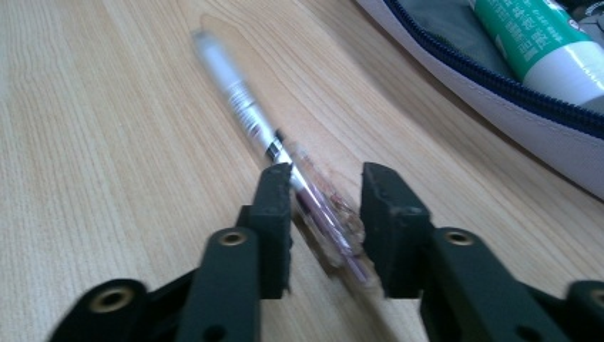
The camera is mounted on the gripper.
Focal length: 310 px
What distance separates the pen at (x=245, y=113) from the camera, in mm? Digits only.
135
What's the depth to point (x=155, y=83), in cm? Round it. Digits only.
15
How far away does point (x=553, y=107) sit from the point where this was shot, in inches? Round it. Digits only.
4
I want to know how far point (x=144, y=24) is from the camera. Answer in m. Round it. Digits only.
0.18
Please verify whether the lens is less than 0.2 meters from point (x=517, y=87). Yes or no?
yes
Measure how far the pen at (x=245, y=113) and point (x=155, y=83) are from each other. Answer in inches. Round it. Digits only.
2
